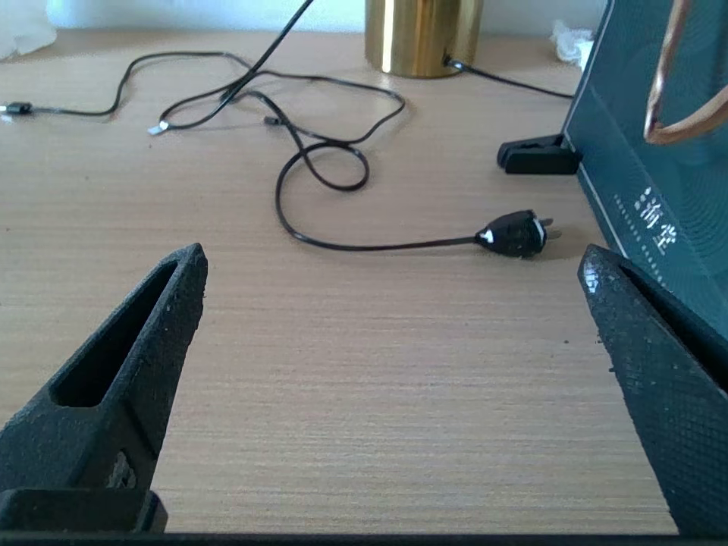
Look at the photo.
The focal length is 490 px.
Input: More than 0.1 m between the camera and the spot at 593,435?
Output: yes
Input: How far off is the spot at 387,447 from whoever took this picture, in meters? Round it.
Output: It's roughly 0.24 m from the lens.
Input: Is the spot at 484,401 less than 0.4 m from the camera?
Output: yes
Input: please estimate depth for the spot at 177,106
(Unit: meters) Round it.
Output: 0.45 m.
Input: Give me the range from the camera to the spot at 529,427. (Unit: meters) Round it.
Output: Close to 0.25 m.
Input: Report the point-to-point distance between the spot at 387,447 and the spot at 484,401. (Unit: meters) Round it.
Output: Around 0.06 m.
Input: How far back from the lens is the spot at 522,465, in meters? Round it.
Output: Depth: 0.24 m.
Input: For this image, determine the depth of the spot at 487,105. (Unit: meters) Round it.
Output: The camera is 0.46 m from the spot at 487,105.
